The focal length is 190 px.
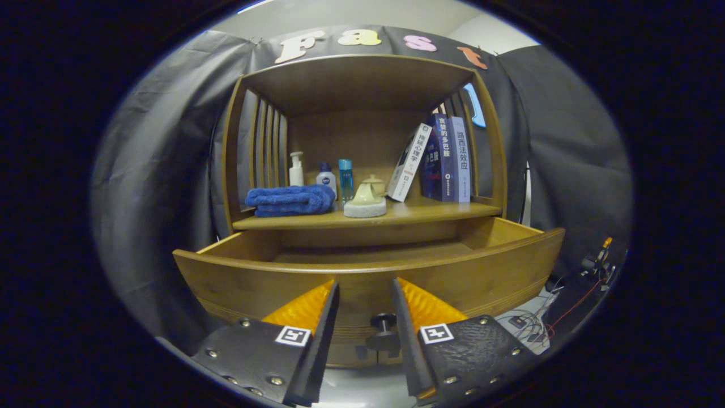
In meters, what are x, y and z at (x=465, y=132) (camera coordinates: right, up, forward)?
(0.251, 0.229, 0.381)

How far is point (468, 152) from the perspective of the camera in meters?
0.39

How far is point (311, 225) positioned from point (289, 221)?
0.05 metres

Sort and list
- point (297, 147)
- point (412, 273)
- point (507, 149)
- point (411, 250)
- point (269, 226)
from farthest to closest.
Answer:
point (507, 149) > point (297, 147) > point (411, 250) > point (269, 226) > point (412, 273)

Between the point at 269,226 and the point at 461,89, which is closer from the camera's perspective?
the point at 269,226

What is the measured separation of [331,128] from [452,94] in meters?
0.43

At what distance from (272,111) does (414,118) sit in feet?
1.63

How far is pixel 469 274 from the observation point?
0.494 feet

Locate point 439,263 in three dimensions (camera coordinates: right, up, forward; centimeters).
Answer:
(6.3, -5.2, 14.8)

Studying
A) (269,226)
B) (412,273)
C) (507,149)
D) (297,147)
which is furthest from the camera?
(507,149)

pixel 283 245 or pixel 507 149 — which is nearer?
pixel 283 245

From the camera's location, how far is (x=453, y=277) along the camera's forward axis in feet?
0.49

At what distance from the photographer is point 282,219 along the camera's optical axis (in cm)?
32.3

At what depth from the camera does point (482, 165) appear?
2.306 feet

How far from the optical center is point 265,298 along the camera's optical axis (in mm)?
153

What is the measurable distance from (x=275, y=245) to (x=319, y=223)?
0.21 metres

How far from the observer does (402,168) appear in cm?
46.9

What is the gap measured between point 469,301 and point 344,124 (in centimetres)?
66.2

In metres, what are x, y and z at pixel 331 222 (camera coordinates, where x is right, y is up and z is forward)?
(-0.055, -0.019, 0.288)

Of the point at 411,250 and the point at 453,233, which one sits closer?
the point at 411,250

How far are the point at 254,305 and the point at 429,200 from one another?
1.538ft

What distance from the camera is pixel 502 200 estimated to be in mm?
297

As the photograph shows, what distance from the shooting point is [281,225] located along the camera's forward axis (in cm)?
29.0
